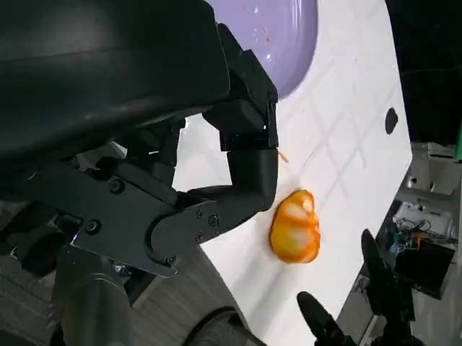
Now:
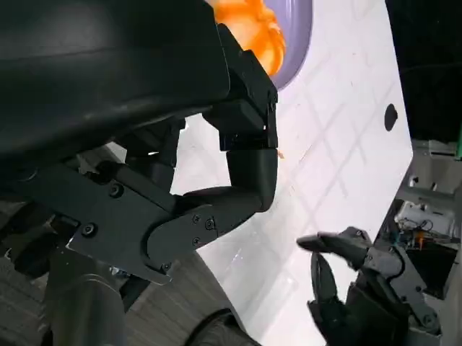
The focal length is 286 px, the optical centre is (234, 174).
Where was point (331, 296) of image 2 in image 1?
moved
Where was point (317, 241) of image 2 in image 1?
moved
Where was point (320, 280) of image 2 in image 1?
moved
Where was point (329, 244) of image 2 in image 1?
moved
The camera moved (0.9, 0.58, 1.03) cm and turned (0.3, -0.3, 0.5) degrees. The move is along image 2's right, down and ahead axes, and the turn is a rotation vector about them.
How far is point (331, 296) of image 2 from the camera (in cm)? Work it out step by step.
Match in image 1: it moved, so can't triangulate
Depth by eye ≈ 25.6 cm
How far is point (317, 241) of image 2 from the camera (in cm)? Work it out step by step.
Match in image 1: it moved, so can't triangulate
Depth by eye ≈ 26.5 cm
